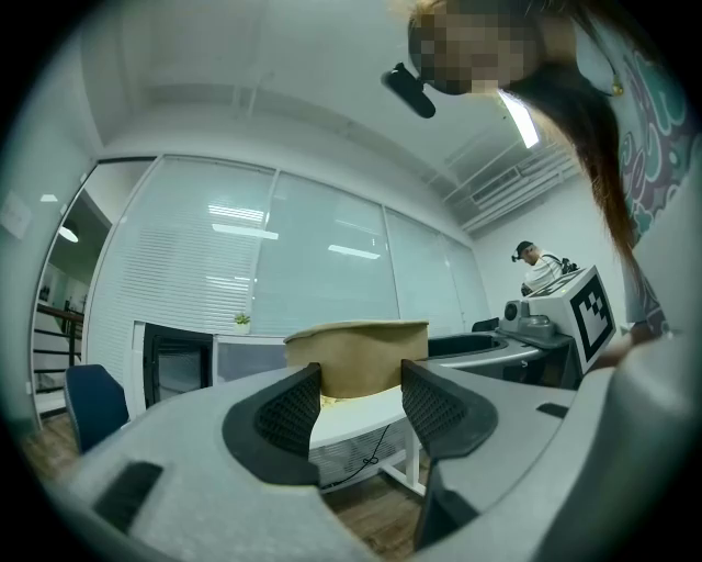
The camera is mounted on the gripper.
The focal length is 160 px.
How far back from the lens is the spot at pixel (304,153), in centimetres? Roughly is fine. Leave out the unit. 136
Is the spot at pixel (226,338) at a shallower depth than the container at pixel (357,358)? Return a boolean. false
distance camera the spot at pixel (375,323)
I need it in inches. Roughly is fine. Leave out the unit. 4
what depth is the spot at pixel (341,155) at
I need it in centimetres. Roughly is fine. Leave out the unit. 163
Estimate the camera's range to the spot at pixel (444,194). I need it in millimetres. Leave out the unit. 2639
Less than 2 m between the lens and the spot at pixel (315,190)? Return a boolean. true
